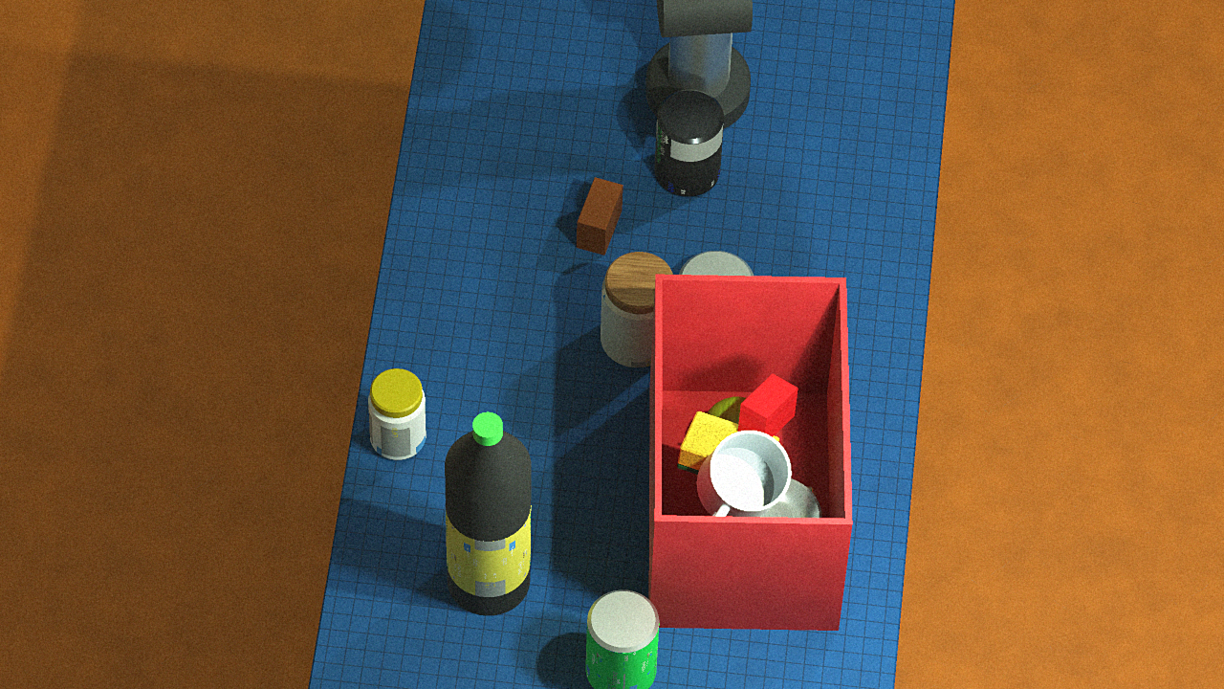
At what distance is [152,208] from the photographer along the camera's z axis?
590.4 centimetres

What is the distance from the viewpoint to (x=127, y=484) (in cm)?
567.2

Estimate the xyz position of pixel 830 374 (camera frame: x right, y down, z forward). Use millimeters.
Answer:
(235, 32, 4792)

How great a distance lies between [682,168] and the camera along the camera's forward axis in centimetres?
493.8

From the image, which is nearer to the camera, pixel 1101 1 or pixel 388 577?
pixel 388 577

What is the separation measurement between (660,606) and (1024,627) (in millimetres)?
1050

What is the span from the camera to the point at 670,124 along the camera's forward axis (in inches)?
193.11

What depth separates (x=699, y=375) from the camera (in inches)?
189.67

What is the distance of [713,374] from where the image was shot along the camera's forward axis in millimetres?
4816

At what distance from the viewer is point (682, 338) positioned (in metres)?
4.756

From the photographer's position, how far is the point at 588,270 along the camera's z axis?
493.1cm

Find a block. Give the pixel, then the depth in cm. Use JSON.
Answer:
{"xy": [600, 216], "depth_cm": 490.8}

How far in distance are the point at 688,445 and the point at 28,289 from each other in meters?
1.465

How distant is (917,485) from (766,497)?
3.600 ft

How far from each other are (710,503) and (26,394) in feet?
4.730

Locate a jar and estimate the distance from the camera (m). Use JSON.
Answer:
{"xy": [630, 307], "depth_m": 4.764}

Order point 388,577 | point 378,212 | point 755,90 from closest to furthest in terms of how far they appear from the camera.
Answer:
point 388,577 < point 755,90 < point 378,212

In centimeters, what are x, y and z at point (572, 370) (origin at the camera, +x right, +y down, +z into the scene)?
(-4.3, 2.9, 485.9)

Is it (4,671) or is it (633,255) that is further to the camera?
(4,671)
